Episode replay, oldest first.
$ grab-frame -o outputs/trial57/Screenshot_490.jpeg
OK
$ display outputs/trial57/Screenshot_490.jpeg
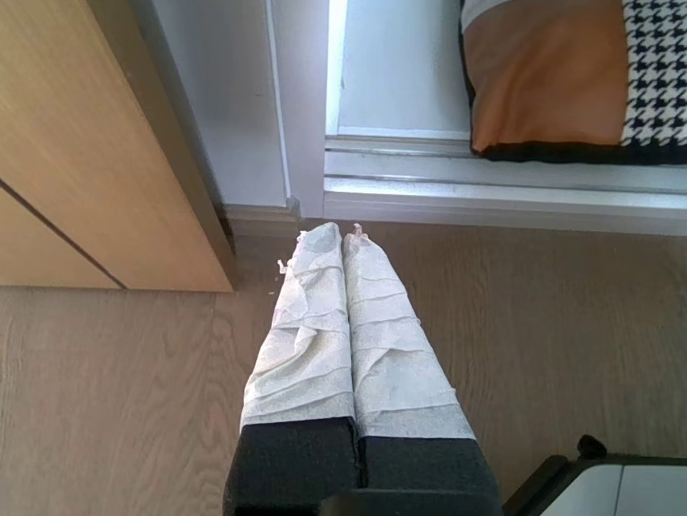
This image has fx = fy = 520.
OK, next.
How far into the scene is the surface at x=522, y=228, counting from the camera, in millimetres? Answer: The surface at x=522, y=228 is at a depth of 804 mm.
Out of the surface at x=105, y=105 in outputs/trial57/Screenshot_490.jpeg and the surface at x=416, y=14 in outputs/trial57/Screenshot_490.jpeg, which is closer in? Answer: Of the surface at x=416, y=14 in outputs/trial57/Screenshot_490.jpeg and the surface at x=105, y=105 in outputs/trial57/Screenshot_490.jpeg, the one nearer the lens is the surface at x=105, y=105 in outputs/trial57/Screenshot_490.jpeg.
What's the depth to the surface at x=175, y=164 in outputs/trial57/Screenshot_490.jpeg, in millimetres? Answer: The surface at x=175, y=164 in outputs/trial57/Screenshot_490.jpeg sits 406 mm from the camera.
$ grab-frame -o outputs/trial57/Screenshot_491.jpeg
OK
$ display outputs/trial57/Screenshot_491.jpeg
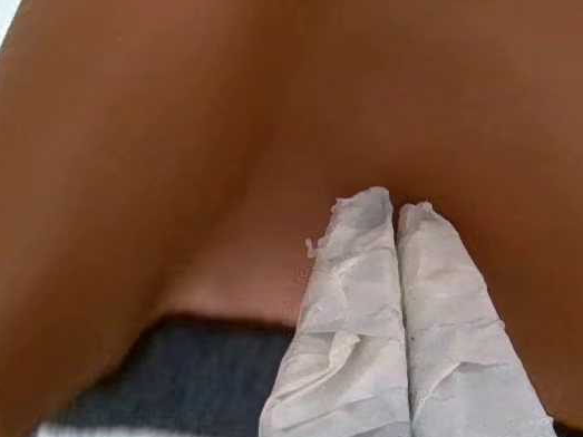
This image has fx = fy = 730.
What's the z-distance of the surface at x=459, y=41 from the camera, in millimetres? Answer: Along the camera's viewing axis, the surface at x=459, y=41 is 146 mm out.
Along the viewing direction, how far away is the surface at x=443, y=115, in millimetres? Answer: The depth of the surface at x=443, y=115 is 149 mm.
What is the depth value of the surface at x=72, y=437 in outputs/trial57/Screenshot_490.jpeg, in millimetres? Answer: The depth of the surface at x=72, y=437 in outputs/trial57/Screenshot_490.jpeg is 652 mm.
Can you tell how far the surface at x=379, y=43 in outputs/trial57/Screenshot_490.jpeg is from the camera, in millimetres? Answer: The camera sees the surface at x=379, y=43 in outputs/trial57/Screenshot_490.jpeg at a depth of 832 mm.
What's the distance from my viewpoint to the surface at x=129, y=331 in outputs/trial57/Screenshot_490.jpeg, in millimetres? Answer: Relative to the camera, the surface at x=129, y=331 in outputs/trial57/Screenshot_490.jpeg sits at a depth of 713 mm.
